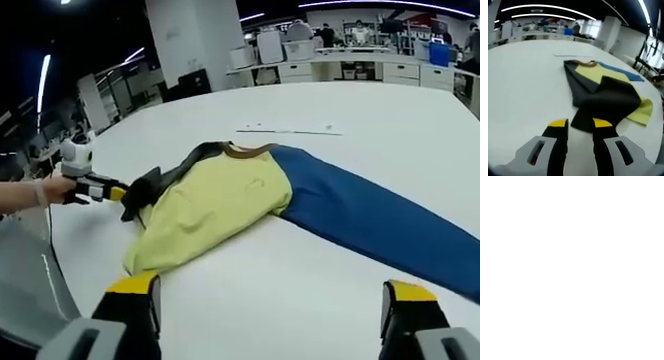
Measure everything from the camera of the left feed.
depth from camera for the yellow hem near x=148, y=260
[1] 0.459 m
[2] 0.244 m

2

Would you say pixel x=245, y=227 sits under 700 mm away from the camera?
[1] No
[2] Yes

2

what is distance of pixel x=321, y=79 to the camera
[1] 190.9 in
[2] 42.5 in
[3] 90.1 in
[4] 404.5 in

3

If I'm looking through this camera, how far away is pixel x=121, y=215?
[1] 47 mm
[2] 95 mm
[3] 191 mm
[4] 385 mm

4

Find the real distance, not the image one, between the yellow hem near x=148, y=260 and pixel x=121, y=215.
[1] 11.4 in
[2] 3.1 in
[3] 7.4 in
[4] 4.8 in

3

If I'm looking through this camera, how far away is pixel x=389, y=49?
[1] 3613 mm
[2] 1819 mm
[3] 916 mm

1

